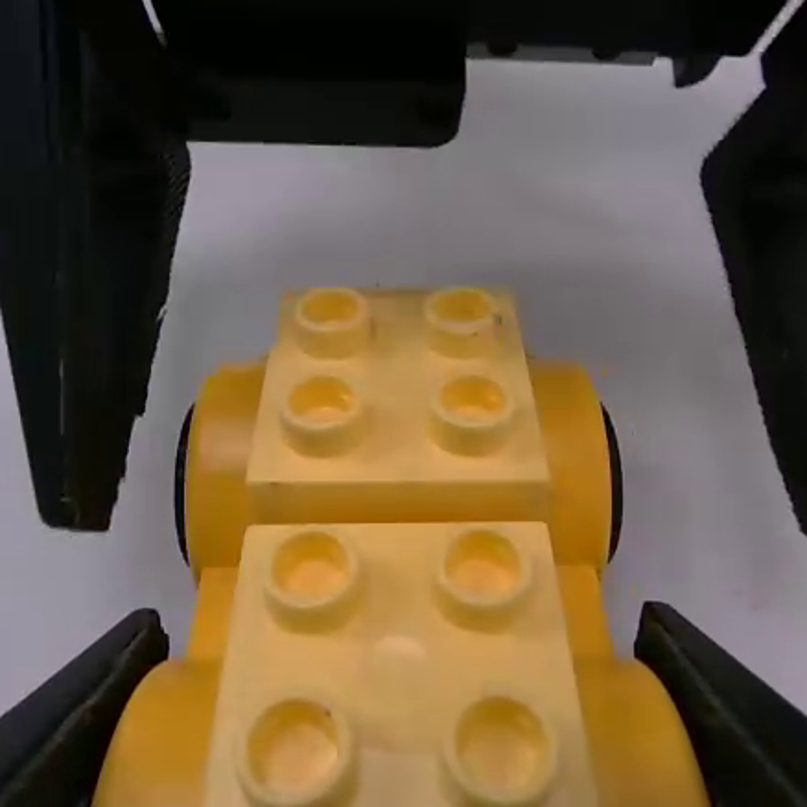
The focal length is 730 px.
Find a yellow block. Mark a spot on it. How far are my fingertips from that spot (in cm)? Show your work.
Where the fingertips would meet: pixel (403, 649), depth ~ 9.5 cm
Yellow block: pixel (398, 680), depth ~ 6.5 cm
Ahead = object depth - fingertip depth = 6.5 - 9.5 = -3.0 cm
Right of the fingertips ~ -0.1 cm
Down from the fingertips ~ -0.8 cm
Straight-line distance = sqrt(ahead**2 + right**2 + down**2) = sqrt((-3.0)**2 + (-0.1)**2 + (-0.8)**2) = 3.1 cm
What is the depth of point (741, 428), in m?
0.142
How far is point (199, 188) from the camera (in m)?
0.202
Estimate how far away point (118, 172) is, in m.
0.114
